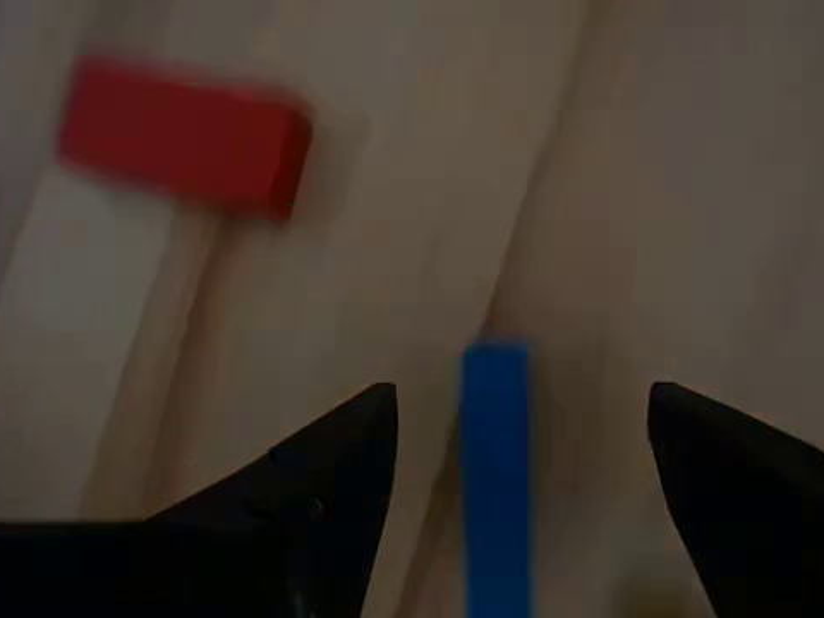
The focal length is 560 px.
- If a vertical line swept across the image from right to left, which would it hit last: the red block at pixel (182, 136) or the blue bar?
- The red block
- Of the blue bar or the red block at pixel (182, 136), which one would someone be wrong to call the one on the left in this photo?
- The blue bar
